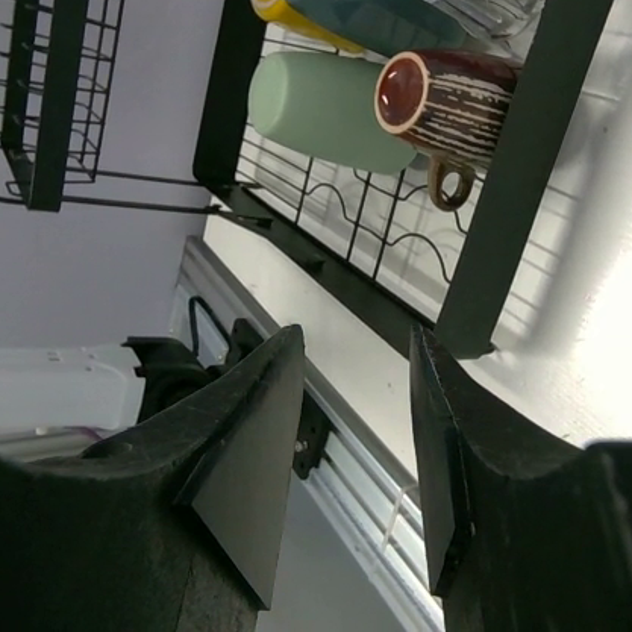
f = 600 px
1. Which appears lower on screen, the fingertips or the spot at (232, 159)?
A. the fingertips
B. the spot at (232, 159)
A.
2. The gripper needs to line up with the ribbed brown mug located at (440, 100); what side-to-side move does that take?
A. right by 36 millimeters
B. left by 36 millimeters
A.
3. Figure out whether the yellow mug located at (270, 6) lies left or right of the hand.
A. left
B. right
A.
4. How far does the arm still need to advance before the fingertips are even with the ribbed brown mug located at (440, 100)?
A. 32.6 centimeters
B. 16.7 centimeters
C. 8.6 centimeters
B.
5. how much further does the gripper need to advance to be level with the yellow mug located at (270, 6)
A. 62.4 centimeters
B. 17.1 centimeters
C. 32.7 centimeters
C.
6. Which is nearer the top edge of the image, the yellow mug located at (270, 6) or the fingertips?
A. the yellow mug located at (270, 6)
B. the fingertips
A.
